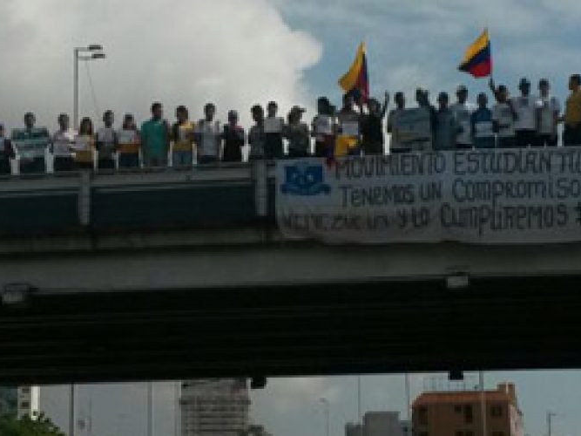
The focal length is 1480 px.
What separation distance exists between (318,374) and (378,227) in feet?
48.0

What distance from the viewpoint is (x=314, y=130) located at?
20888mm

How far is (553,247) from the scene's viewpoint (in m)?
19.0

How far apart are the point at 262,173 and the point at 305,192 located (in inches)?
25.6

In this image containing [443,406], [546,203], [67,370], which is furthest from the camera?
[443,406]

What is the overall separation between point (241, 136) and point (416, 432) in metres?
58.2

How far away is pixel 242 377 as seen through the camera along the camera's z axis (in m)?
33.6

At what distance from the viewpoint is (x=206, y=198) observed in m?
19.7

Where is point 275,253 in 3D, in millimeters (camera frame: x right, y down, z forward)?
(-197, 471, 19774)

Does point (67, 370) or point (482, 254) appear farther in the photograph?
point (67, 370)

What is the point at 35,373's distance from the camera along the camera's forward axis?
110 ft

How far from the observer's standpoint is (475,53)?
2330 cm

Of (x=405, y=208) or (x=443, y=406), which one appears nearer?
(x=405, y=208)

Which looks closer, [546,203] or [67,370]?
[546,203]

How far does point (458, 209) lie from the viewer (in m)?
19.1

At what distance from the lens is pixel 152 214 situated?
20.0 metres

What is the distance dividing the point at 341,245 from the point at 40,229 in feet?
13.5

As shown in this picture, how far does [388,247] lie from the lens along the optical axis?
19.4 meters

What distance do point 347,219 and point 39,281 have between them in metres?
4.35

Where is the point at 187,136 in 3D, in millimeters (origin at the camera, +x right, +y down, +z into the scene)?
(-1496, -1186, 21584)

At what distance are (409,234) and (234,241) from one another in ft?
7.74

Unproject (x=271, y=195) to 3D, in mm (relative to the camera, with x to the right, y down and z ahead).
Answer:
(-254, -295, 19682)

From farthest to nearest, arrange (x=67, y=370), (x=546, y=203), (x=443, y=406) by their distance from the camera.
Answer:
(x=443, y=406) > (x=67, y=370) > (x=546, y=203)
